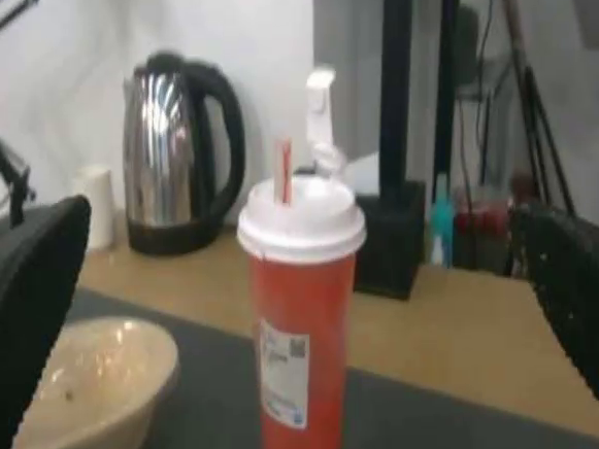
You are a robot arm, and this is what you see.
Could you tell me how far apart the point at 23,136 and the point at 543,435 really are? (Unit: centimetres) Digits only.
108.6
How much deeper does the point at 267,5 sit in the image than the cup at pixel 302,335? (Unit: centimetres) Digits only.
43.4
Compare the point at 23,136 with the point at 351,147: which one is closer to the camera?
point at 351,147
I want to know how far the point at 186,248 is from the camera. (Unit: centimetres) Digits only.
79.9
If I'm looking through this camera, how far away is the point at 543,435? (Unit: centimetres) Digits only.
47.3
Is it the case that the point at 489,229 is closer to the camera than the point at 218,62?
No.
